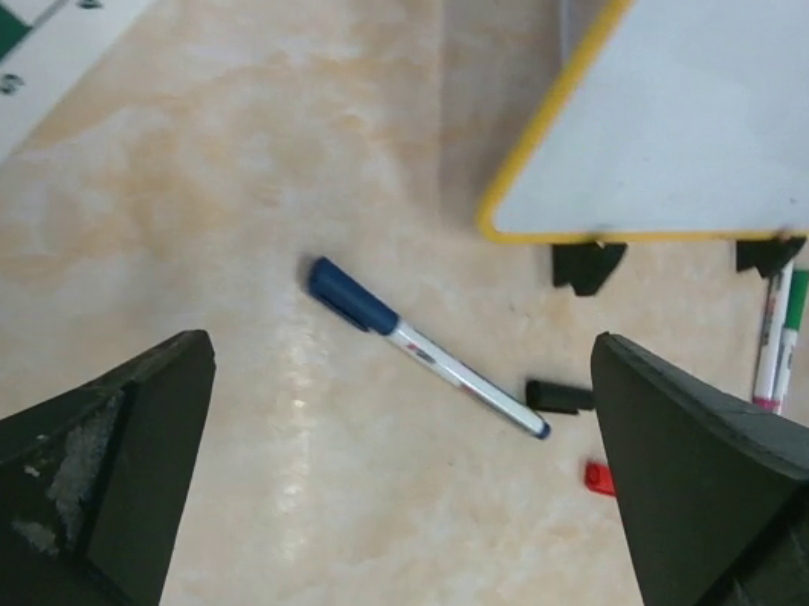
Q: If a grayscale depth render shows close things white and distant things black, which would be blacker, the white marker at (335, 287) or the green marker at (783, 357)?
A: the green marker
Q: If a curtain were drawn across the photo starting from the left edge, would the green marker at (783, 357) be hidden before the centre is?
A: no
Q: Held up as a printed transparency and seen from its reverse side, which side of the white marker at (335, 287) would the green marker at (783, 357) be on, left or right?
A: left
